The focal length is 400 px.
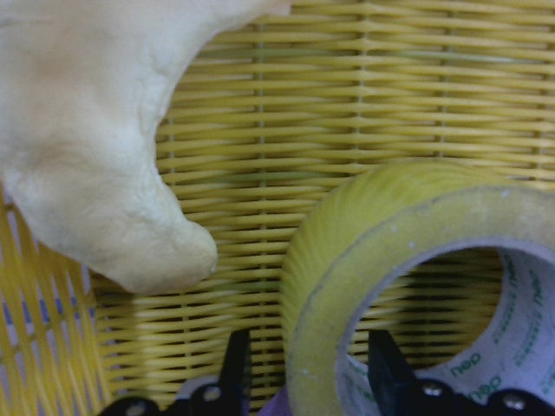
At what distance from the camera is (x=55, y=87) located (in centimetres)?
10.0

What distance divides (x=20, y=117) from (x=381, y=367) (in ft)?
0.402

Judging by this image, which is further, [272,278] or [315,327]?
[272,278]

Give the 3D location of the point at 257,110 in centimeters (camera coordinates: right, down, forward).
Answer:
(-0.9, -3.4, 14.5)

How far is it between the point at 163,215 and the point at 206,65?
5.5 centimetres

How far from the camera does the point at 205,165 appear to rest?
5.87 inches

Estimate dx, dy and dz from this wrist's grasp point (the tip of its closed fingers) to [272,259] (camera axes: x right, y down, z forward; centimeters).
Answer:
(-1.5, -3.8, 0.1)

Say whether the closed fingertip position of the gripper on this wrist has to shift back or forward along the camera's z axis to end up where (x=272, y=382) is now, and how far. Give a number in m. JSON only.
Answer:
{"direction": "back", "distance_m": 0.044}

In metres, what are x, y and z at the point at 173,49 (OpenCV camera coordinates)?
(-0.029, -0.041, 0.104)

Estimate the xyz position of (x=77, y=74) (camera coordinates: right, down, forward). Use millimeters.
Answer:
(-51, -33, 100)

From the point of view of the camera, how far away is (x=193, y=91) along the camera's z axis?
142mm

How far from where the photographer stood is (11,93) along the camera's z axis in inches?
3.80

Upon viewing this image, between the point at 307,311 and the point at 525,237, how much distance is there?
6.4 centimetres

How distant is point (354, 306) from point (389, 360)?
0.026 metres

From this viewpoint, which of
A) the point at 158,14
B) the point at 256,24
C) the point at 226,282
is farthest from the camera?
the point at 226,282

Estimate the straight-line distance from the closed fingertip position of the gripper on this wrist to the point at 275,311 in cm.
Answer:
2.2

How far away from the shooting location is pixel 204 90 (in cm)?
14.2

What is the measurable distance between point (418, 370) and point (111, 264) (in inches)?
5.47

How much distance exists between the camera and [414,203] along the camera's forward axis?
0.107 meters

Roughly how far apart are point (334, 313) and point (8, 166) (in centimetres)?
9.5

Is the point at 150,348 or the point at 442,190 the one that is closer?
the point at 442,190

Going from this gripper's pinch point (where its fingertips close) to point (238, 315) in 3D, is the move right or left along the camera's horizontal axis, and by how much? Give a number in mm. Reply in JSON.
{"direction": "left", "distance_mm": 29}

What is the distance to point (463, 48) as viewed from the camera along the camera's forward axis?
145 millimetres

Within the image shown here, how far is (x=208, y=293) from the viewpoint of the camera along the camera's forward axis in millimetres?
163

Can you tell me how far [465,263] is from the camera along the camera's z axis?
0.551 feet

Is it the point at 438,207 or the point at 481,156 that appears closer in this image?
the point at 438,207

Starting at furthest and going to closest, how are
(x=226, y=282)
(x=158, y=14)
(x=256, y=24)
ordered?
(x=226, y=282), (x=256, y=24), (x=158, y=14)
